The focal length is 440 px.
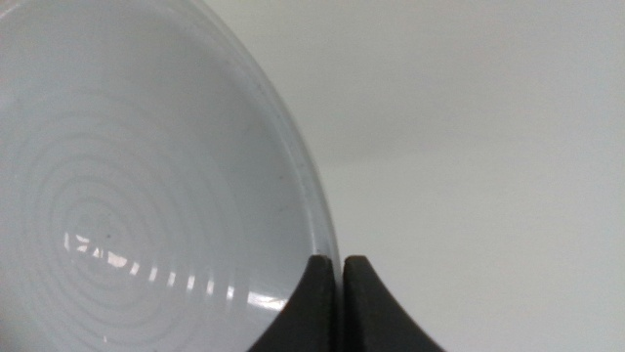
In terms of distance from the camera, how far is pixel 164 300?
148 millimetres

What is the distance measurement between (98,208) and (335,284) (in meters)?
0.087

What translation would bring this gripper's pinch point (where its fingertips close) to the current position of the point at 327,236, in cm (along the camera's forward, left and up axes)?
(16.3, -0.3, -0.7)

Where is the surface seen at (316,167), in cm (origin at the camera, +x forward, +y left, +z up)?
(28.4, -0.3, 0.5)

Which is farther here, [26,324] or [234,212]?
[26,324]

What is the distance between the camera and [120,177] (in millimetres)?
143

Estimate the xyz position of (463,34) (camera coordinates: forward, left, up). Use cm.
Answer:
(27.4, -9.3, 8.7)

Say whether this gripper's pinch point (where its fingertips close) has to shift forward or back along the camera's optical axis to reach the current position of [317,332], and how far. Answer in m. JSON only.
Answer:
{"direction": "back", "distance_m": 0.039}

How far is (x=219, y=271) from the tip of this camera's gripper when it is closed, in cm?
4.4

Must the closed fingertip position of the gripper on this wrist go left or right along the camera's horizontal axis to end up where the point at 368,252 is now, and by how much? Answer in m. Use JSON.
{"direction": "right", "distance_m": 0.028}

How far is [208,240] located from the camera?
141mm

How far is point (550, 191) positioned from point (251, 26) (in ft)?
0.700

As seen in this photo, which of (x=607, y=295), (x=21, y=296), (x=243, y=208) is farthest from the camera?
(x=607, y=295)

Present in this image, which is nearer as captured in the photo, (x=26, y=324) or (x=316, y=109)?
(x=26, y=324)

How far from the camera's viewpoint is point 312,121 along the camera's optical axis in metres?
0.287

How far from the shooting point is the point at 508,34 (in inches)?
10.63

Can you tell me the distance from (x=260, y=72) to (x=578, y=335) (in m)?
0.251

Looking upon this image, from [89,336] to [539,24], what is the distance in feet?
0.930

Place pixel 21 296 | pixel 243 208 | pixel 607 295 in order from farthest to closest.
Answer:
pixel 607 295 > pixel 21 296 > pixel 243 208

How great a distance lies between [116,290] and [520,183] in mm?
224

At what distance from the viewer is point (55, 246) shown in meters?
0.152

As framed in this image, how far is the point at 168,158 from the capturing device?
5.46 inches

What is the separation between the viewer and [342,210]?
0.924 ft

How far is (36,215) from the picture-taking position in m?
0.151

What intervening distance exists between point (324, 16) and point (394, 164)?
10.7 cm

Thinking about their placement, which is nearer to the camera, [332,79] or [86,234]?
[86,234]

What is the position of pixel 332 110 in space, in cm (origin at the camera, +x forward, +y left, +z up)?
(28.6, -1.3, 4.2)
